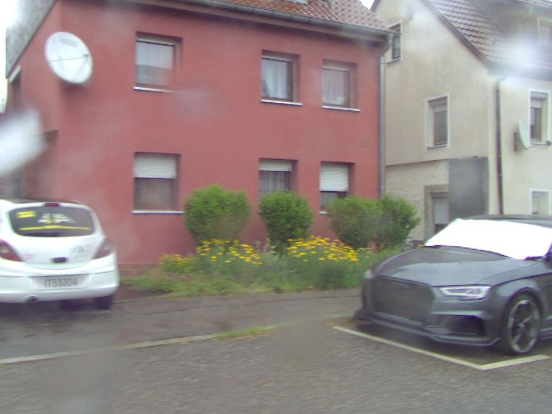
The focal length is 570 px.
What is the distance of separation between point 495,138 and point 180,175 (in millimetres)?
9728

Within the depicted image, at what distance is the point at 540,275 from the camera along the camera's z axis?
267 inches

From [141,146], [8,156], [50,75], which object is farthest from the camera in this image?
[8,156]

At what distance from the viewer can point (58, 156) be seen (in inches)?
405

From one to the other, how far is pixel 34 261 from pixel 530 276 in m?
5.60

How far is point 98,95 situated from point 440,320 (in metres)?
7.55

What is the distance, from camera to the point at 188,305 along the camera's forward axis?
7.85m

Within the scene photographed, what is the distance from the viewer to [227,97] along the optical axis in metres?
12.4

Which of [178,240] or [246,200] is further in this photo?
[246,200]

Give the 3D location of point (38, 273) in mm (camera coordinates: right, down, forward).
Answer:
(-2848, 767, 6424)

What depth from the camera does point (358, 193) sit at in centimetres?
1319

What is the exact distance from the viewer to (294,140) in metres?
13.4

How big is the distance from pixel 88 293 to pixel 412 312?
12.4 feet

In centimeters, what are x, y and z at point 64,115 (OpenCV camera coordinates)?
(-406, -170, 1036)

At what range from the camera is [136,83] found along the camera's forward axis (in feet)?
37.4

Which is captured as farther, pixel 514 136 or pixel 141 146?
pixel 514 136

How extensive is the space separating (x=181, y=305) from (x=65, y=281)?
2137 millimetres

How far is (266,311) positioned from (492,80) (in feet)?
40.0

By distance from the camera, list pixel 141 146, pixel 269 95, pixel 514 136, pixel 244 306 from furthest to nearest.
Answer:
pixel 514 136
pixel 269 95
pixel 141 146
pixel 244 306

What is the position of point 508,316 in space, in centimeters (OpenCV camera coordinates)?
(236, 109, 646)

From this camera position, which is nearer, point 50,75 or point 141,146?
point 50,75

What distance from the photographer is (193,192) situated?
1097cm

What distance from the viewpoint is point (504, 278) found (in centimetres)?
653
